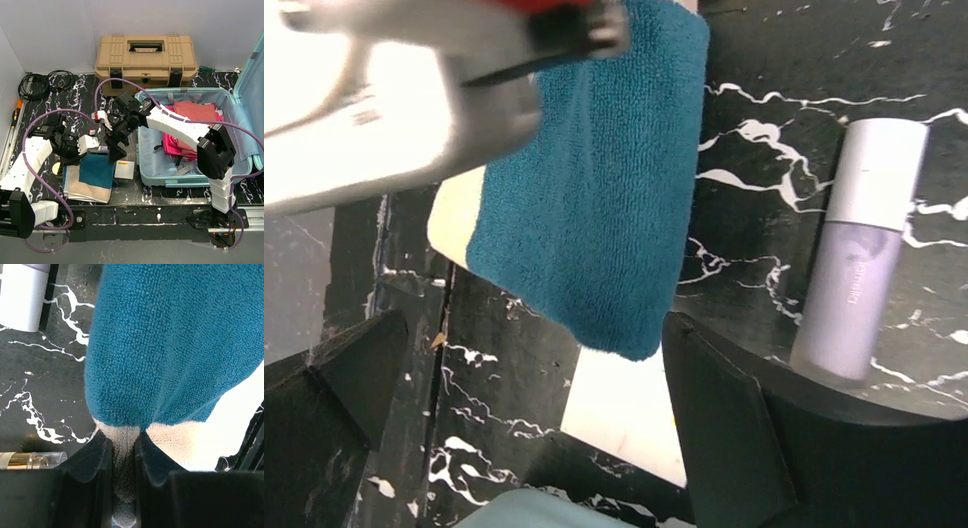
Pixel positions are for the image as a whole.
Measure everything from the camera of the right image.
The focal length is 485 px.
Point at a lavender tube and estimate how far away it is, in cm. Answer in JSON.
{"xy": [863, 250], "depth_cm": 20.4}
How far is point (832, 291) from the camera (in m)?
0.211
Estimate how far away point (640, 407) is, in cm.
26.3
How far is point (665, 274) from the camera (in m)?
0.179
